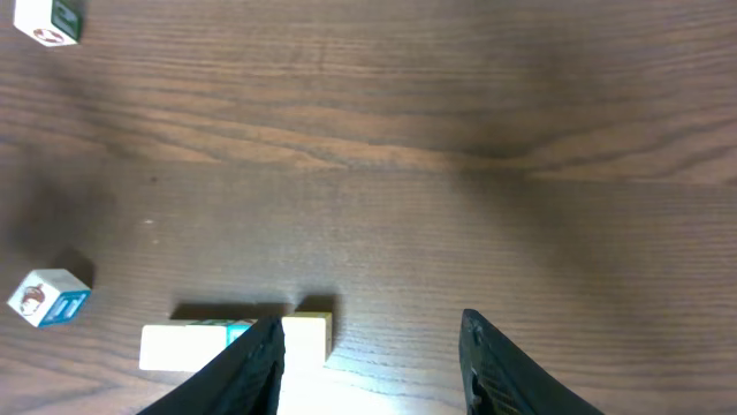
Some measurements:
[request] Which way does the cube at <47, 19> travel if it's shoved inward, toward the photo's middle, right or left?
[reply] right
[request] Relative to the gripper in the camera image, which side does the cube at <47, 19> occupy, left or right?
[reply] left
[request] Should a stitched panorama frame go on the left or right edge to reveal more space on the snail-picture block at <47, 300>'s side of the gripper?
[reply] left
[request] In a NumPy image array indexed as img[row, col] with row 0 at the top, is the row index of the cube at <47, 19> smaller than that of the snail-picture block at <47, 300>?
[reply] yes
